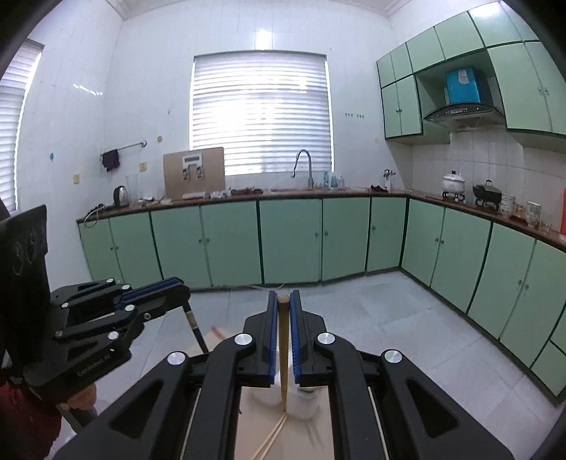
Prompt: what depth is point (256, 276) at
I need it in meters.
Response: Close to 1.757 m.

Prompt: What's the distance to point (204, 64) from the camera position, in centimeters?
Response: Close to 160.9 cm.

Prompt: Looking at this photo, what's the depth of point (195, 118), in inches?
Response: About 70.3 in.

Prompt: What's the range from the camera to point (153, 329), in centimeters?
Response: 124.5 cm or so.

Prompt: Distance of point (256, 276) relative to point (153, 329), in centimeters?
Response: 92.5 cm

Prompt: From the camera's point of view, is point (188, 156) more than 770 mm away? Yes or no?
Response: Yes.

